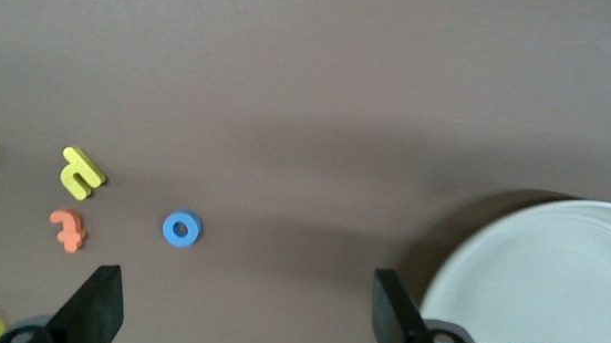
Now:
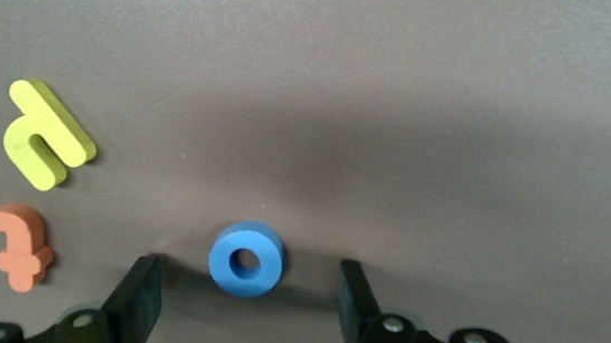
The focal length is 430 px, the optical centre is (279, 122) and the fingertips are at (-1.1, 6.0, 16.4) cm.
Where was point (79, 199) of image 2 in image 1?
[97, 203]
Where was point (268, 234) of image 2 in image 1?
[190, 214]
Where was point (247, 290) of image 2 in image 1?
[183, 243]
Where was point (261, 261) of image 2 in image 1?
[188, 228]
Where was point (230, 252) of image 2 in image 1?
[173, 225]
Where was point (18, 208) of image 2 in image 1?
[68, 209]
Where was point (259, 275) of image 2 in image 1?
[187, 235]
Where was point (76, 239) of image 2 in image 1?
[97, 224]
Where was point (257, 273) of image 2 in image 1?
[186, 234]
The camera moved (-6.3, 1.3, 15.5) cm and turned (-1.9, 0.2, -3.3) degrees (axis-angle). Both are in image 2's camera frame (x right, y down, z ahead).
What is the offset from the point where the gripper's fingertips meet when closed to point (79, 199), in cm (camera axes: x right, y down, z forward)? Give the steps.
In image 1: (97, 203)
Lens distortion: small
Without the rotation = (97, 203) rotated by (1.9, -0.2, 3.3) degrees = (92, 178)
Parallax in y = 178 - 199 = -21 px
Pixels from centre = 178 - 122 = 56 px
Depth = (focal length * move down - pixels from centre * move ahead) / parallax = (430 * 1.3 - 56 * 15.5) / (-21) = (559 - 868) / (-21) = -309 / (-21) = 14.7 cm
Right of the camera = (x - centre x) * depth / focal length = (79 - 279) * 14.7 / 430 = -6.8 cm
Down from the camera = (y - centre y) * depth / focal length = (199 - 122) * 14.7 / 430 = 2.6 cm
From the fingertips = (right, down, depth) - fingertips = (-6.8, 2.6, 14.7) - (-1.1, 6.0, 16.4) = (-5.7, -3.4, -1.7) cm
Would closing now pinch that exact spot? no
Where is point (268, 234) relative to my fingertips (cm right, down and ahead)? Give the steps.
In image 1: (190, 214)
Lens distortion: small
Without the rotation = (190, 214) rotated by (1.9, -0.2, 3.3) degrees = (184, 194)
Parallax in x = 184 - 268 = -84 px
Pixels from centre = 184 - 279 = -95 px
Depth = (focal length * move right - pixels from centre * move ahead) / parallax = (430 * (-6.3) - (-95) * 15.5) / (-84) = (-2709 - (-1472.5)) / (-84) = -1236.5 / (-84) = 14.7 cm
Right of the camera = (x - centre x) * depth / focal length = (268 - 279) * 14.7 / 430 = -0.4 cm
Down from the camera = (y - centre y) * depth / focal length = (234 - 122) * 14.7 / 430 = 3.8 cm
From the fingertips = (right, down, depth) - fingertips = (-0.4, 3.8, 14.7) - (-1.1, 6.0, 16.4) = (0.7, -2.2, -1.7) cm
Would closing now pinch that exact spot? no
